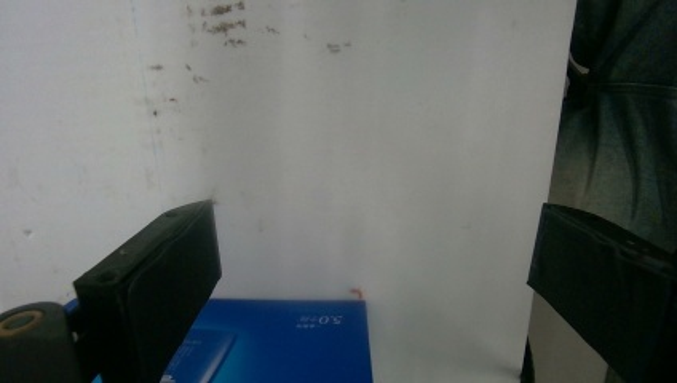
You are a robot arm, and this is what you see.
Of the spot at pixel (47, 200) and the spot at pixel (235, 347), which sits deeper in the scene? the spot at pixel (47, 200)
In this picture, how far from the camera is the spot at pixel (42, 136)? [cm] 25.7 cm
Could you estimate how far the spot at pixel (476, 339) is from the camera? [cm] 29.4 cm
Depth of the spot at pixel (503, 35) from the viewer? [cm] 23.5 cm
What's the range from the camera to the spot at pixel (299, 35)? [cm] 23.7 cm
